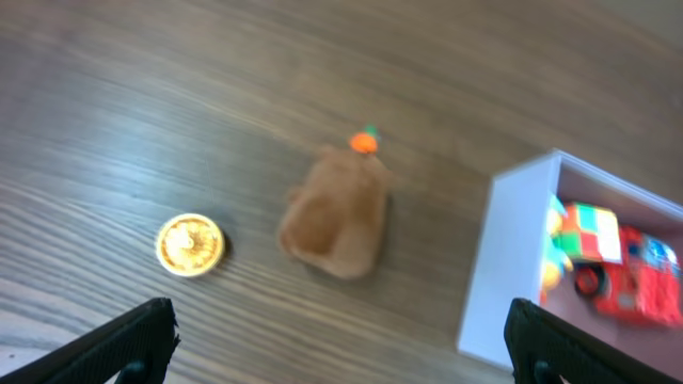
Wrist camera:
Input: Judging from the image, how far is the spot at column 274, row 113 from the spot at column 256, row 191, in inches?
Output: I'd say 3 in.
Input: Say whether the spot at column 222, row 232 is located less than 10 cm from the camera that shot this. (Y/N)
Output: N
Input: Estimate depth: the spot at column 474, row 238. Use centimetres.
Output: About 37 cm.
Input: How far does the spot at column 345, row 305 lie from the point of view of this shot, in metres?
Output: Around 0.32 m.
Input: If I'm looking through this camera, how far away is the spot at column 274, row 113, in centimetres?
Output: Looks like 35 cm.
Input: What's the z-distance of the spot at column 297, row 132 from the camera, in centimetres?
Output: Somewhere near 35 cm.
